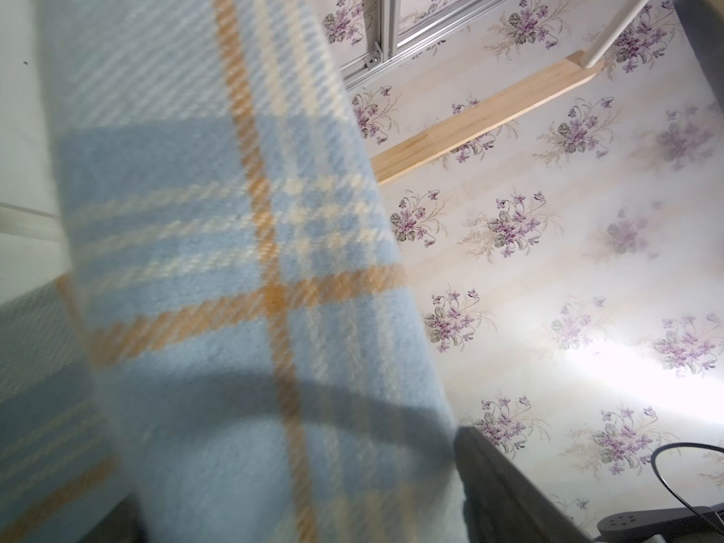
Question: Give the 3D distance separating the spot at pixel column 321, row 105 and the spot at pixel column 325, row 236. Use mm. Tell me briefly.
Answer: Estimated: 32 millimeters.

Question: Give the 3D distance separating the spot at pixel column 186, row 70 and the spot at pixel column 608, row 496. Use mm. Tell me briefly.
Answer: Estimated: 934 millimeters.

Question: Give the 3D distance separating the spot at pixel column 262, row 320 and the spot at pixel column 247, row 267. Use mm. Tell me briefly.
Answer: Estimated: 12 millimeters.

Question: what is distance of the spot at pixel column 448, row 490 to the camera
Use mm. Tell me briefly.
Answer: About 87 millimeters.

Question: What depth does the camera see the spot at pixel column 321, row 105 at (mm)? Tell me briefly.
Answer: Depth: 79 millimeters.

